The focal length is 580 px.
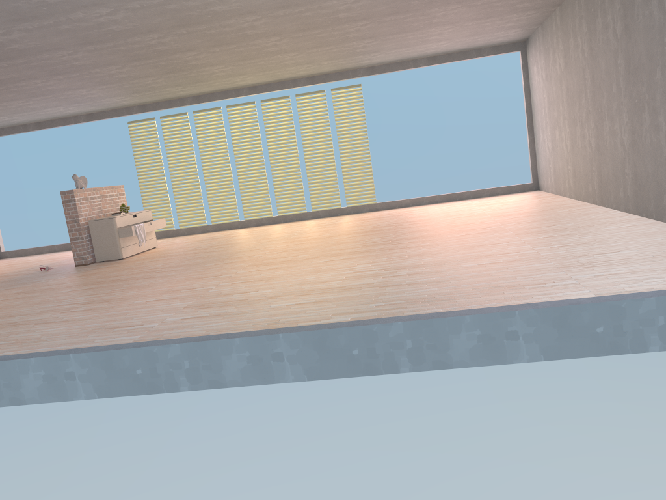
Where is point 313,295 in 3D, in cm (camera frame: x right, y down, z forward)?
(-14, 32, 401)

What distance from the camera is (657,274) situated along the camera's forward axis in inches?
130

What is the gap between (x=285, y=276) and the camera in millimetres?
4935

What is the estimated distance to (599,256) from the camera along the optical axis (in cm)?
399

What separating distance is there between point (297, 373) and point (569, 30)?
622 centimetres

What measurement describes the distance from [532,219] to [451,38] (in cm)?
345

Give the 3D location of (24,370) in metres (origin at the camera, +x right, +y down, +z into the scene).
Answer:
(-1.53, 0.60, 2.85)

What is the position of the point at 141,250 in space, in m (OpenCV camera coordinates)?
(-2.87, 0.00, 8.65)

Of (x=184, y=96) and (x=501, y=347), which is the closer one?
(x=501, y=347)

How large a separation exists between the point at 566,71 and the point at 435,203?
3.35 meters

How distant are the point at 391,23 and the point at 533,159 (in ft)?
13.4

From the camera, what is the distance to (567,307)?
8.04 feet

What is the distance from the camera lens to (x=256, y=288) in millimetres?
4559

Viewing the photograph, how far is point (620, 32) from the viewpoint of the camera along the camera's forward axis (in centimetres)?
542

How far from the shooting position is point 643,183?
5.30 metres

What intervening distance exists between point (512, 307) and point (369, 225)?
18.2ft

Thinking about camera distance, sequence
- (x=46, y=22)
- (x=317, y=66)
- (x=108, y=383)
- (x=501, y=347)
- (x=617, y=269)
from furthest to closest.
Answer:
1. (x=317, y=66)
2. (x=46, y=22)
3. (x=617, y=269)
4. (x=108, y=383)
5. (x=501, y=347)

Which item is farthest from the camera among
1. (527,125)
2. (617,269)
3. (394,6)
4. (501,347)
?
(527,125)

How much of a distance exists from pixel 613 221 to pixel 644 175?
48 centimetres

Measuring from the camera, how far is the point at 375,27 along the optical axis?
23.1 ft

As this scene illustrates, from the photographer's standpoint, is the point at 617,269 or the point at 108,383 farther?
the point at 617,269

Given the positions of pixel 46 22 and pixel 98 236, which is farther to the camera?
pixel 98 236

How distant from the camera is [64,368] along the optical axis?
2819 mm
